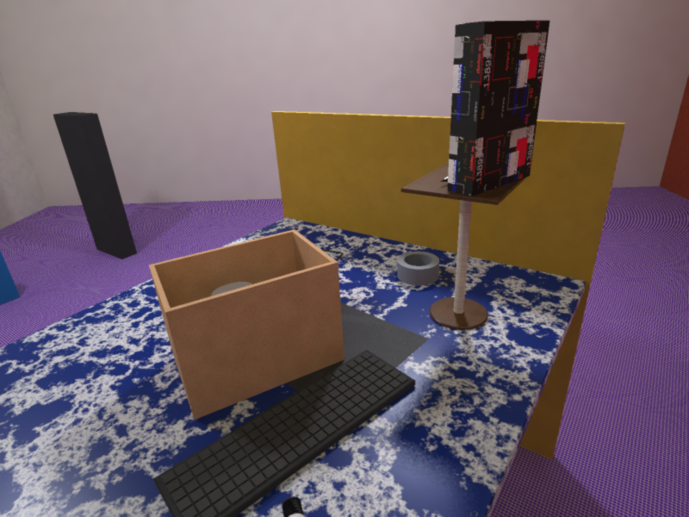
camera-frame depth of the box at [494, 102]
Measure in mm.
~732 mm
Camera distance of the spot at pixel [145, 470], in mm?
~667 mm
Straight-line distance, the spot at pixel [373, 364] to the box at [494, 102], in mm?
~519 mm
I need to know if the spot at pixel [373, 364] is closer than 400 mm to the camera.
no
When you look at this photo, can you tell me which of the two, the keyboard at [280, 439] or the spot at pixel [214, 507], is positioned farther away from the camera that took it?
the keyboard at [280, 439]
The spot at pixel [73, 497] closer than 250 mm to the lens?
no
